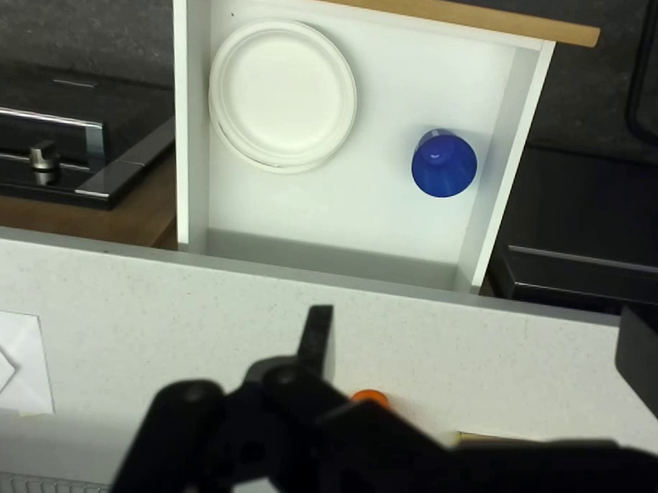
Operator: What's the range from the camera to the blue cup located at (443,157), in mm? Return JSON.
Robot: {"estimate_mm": 607}
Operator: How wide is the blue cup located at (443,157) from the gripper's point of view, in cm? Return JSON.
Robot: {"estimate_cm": 7.6}
